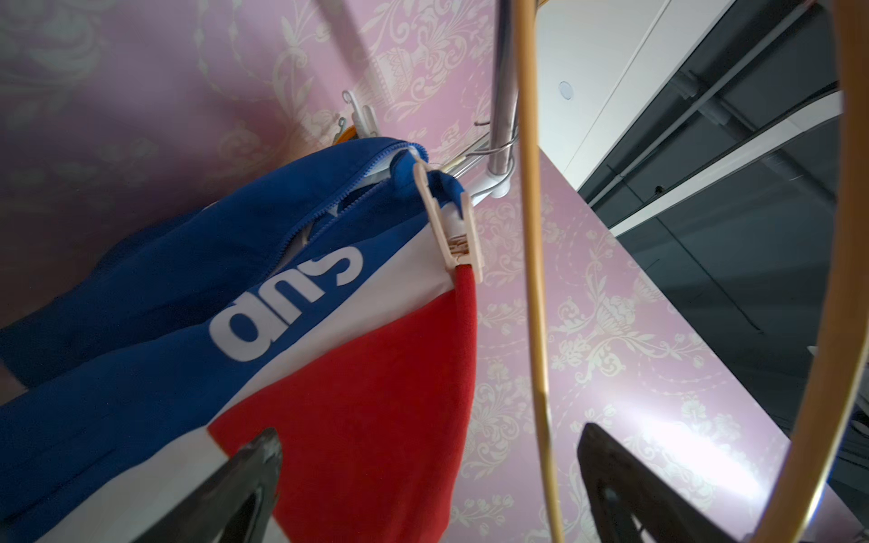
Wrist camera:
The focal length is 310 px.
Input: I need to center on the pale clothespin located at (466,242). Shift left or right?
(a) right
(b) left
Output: a
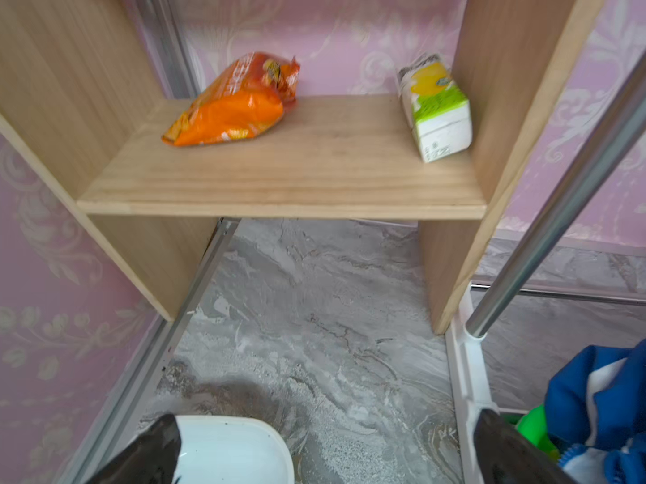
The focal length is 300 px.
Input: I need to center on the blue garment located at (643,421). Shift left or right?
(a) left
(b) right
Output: b
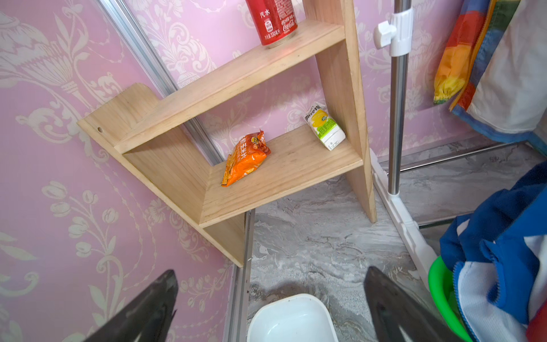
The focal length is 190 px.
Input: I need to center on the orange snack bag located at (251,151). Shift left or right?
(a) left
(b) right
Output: a
